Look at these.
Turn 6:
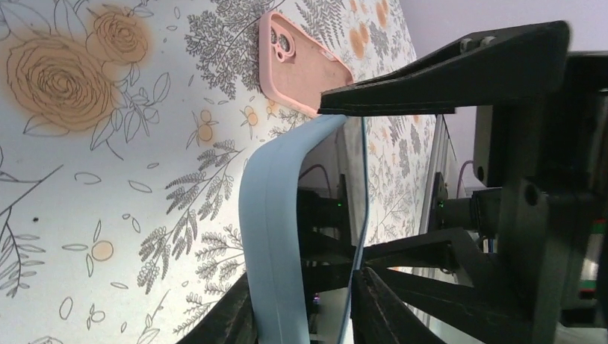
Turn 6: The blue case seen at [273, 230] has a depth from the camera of 2.8 in.
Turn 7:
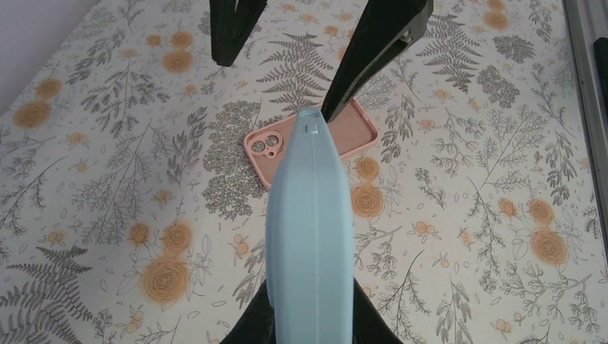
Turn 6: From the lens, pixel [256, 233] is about 2.8 in away.
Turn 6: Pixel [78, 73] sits 5.8 in from the camera.
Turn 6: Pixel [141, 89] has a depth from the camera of 6.8 in.
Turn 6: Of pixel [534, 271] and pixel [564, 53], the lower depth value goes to pixel [564, 53].
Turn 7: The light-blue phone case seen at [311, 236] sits 2.4 in from the camera.
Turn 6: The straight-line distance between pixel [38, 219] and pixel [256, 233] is 4.5 in.
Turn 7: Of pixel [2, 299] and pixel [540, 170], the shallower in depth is pixel [2, 299].
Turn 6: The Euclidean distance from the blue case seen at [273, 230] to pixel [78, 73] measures 5.4 in.
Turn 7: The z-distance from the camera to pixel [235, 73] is 16.8 in.
